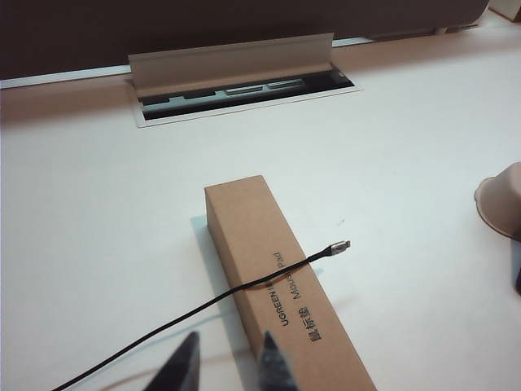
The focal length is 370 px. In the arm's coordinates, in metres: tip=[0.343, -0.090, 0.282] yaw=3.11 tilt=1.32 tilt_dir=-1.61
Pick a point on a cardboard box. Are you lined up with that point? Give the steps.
Cardboard box: pixel (254, 238)
Spot straight below the gripper: below the image
Error right in the image ≈ 0.001 m
Error up in the image ≈ 0.182 m
Image right, in the arm's axes = (cos(yaw), sin(yaw)) = (cos(3.11), sin(3.11)) = (-1.000, 0.032)
Image up, in the arm's axes = (-sin(yaw), cos(yaw)) = (-0.032, -1.000)
Move = error right * image right + error up * image up = 0.001 * (-1.000, 0.032) + 0.182 * (-0.032, -1.000) = (-0.007, -0.182) m
Target = tip + move = (0.343, -0.090) + (-0.007, -0.182) = (0.336, -0.272) m
Length of the move = sqrt((-0.007)^2 + (-0.182)^2) = 0.182 m
Lined up (within 0.02 m)? 0.182 >= 0.02, so no
